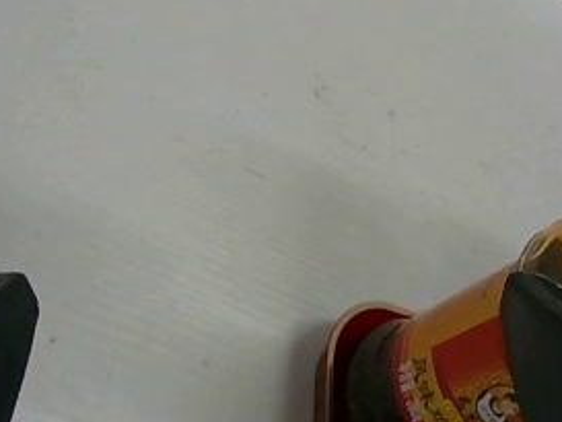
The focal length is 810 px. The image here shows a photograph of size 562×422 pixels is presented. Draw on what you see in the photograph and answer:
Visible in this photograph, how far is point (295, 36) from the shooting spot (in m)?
0.392

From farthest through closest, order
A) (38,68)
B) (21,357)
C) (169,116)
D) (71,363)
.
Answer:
(169,116) → (38,68) → (71,363) → (21,357)

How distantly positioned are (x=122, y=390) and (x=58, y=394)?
0.021 meters

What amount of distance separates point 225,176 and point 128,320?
79 mm

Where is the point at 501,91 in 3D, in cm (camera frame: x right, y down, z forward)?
(12.9, -7.0, 46.9)

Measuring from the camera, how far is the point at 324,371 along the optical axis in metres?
0.291

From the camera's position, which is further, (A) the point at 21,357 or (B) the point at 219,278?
(B) the point at 219,278

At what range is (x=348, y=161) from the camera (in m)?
0.371

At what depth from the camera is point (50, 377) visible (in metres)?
0.253

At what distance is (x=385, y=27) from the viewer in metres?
0.435

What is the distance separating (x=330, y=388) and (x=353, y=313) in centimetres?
3.2

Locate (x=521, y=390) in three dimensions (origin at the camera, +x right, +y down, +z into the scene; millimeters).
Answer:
(42, 31, 140)

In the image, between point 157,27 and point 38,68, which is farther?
point 157,27

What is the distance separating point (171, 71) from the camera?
0.339 m

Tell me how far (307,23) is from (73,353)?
0.703ft

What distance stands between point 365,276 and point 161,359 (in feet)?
0.345

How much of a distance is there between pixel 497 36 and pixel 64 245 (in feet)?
1.069

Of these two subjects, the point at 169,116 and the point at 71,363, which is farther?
the point at 169,116

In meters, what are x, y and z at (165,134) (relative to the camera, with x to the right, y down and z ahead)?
(-0.046, -0.030, 0.321)

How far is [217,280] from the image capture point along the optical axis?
30.3 centimetres

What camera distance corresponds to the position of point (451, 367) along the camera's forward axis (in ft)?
0.804

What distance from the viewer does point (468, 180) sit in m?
0.413

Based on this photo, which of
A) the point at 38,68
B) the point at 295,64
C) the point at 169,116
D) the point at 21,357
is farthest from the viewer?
the point at 295,64
